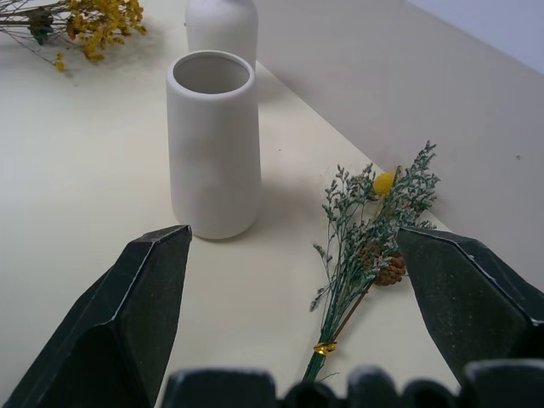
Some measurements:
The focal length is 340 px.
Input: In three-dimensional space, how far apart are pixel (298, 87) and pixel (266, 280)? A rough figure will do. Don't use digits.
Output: Twenty-nine centimetres
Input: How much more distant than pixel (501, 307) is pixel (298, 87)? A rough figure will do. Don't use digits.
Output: Thirty-nine centimetres
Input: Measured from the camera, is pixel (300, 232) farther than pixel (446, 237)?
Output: Yep
